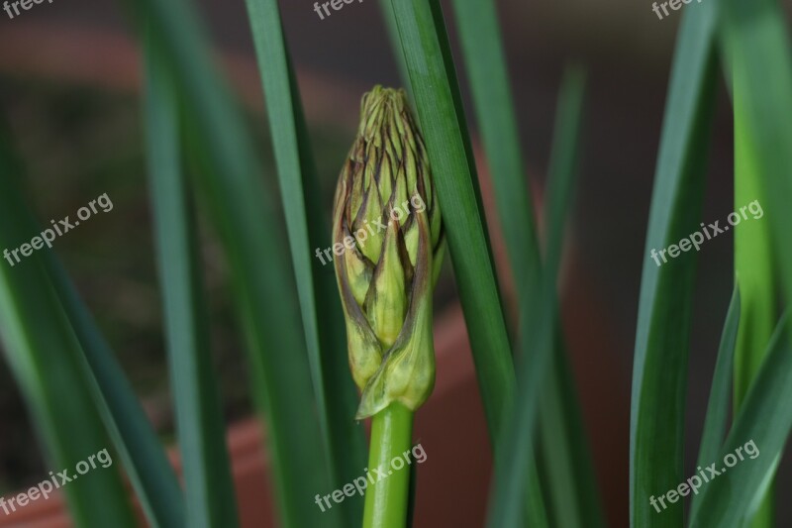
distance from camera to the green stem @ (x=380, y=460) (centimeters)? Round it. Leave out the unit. 23
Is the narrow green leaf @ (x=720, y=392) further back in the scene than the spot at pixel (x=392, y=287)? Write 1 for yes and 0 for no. 1
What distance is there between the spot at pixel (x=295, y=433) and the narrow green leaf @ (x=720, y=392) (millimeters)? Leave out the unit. 118
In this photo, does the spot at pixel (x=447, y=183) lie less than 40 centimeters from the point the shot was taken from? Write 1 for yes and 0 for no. 1
